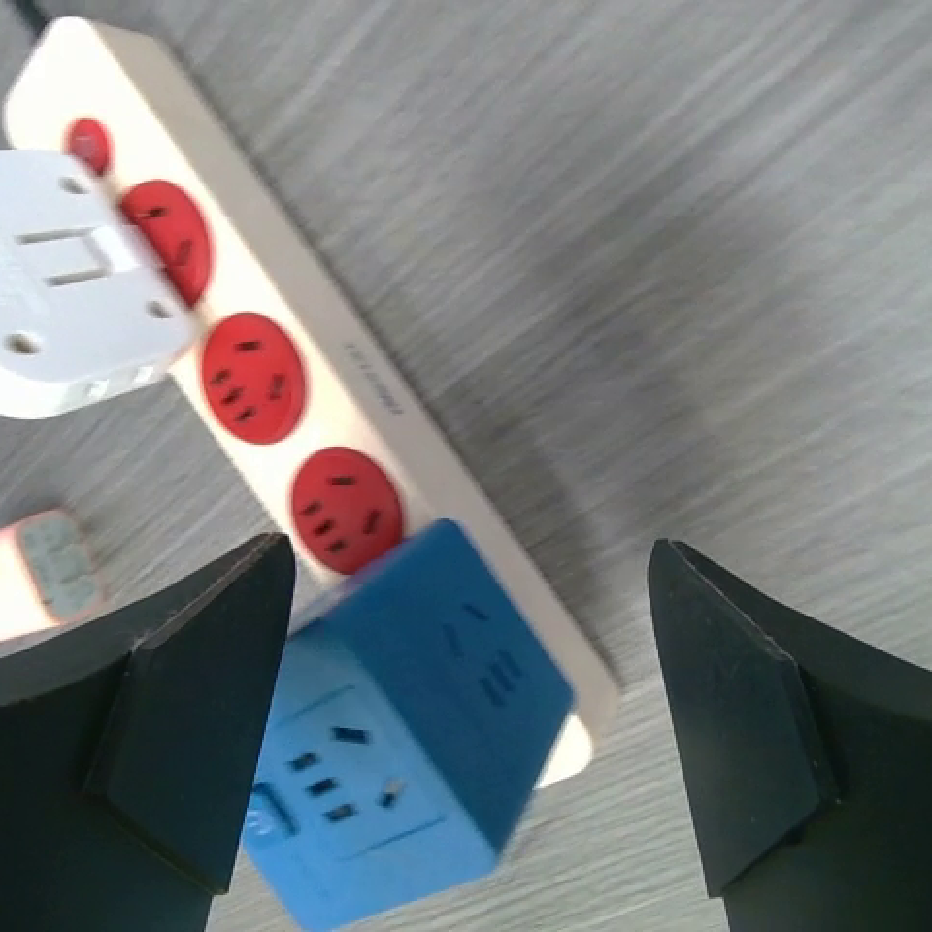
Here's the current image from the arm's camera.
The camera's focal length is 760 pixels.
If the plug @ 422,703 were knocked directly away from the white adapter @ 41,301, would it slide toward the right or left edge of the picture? right
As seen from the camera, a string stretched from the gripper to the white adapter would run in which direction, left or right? left
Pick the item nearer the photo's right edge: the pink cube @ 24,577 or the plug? the plug
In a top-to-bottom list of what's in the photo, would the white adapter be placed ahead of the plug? yes
